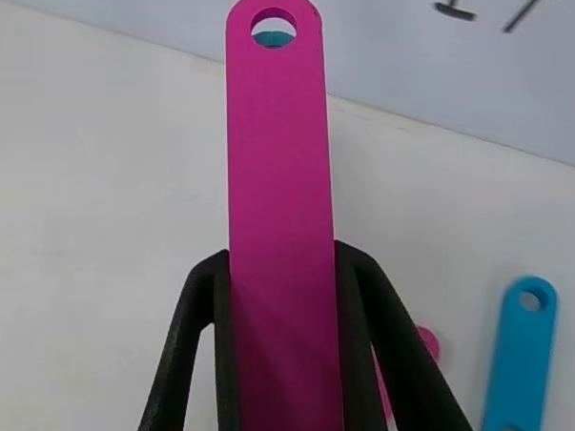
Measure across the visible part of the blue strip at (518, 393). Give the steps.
Real size ≈ 1.9 cm
Edges: (488, 389), (545, 397)
Apparent size = √((545 − 488)² + (397 − 389)²) = 58 px
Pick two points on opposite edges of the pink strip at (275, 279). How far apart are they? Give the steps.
Real size ≈ 2.0 cm
Edges: (231, 282), (335, 277)
Apparent size = √((335 − 231)² + (282 − 277)²) = 104 px
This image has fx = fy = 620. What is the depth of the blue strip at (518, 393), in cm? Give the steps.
Depth = focal length × real size ÷ apparent size = 620 × 1.9 ÷ 58 = 20.3 cm
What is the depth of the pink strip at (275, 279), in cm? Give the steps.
Depth = focal length × real size ÷ apparent size = 620 × 2.0 ÷ 104 = 11.9 cm
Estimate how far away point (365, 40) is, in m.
0.241
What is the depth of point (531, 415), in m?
0.209
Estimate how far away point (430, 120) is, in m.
0.251
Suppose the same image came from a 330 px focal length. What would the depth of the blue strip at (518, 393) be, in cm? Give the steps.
Depth = focal length × real size ÷ apparent size = 330 × 1.9 ÷ 58 = 10.8 cm
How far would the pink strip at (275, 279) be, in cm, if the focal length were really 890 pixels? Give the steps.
Depth = focal length × real size ÷ apparent size = 890 × 2.0 ÷ 104 = 17.1 cm
